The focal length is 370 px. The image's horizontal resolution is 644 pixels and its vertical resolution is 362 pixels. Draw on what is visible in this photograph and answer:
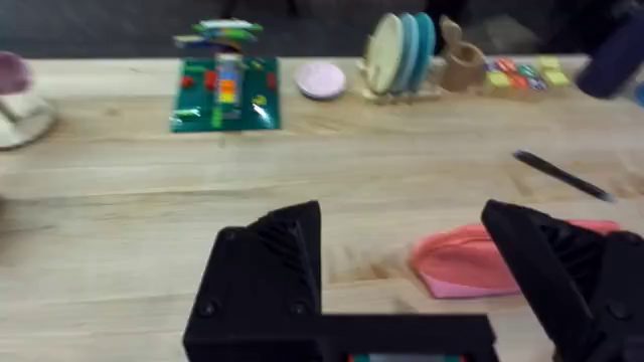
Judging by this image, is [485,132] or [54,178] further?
[485,132]

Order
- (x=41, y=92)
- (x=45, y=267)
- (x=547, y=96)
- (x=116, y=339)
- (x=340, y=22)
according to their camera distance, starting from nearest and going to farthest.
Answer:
(x=116, y=339) < (x=45, y=267) < (x=41, y=92) < (x=547, y=96) < (x=340, y=22)

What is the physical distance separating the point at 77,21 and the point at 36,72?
1.702m

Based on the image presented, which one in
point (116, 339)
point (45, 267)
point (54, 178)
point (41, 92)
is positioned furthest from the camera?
point (41, 92)

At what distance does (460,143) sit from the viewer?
0.562 m

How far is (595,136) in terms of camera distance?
1.924 feet

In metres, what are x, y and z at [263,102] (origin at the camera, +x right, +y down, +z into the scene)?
(-0.088, -0.131, 0.579)

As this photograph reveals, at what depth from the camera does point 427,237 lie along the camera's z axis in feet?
1.557

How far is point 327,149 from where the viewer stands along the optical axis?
0.541 metres

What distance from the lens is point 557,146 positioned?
22.49 inches

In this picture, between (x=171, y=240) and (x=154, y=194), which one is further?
(x=154, y=194)

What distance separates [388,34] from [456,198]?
25.9 cm

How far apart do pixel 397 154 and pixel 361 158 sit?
0.056 meters

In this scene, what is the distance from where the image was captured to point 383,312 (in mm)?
423

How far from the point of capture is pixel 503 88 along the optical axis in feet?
1.979

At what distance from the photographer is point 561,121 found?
60.0 centimetres

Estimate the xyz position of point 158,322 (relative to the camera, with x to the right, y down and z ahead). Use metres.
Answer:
(-0.176, 0.151, 0.401)

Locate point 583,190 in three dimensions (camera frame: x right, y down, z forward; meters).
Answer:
(0.380, 0.008, 0.527)

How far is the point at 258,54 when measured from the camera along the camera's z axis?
195.3 cm

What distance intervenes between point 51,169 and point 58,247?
12.3 centimetres

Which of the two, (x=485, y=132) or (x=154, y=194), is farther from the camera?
(x=485, y=132)

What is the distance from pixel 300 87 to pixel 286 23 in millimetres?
1720

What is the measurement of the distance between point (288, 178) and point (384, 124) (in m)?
0.182
